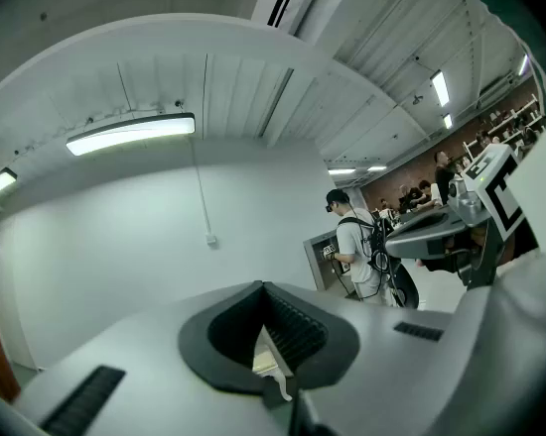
Query: Give me the range from the camera to the spot at column 259, row 115.
Result: 5.0 ft from the camera.
Query: What's the spatial distance between the spot at column 385, row 177 and the spot at column 361, row 132?
Result: I get 11.7 ft.
Query: Need depth of the spot at column 385, row 177 from the camera.
Result: I'd say 16.1 ft.
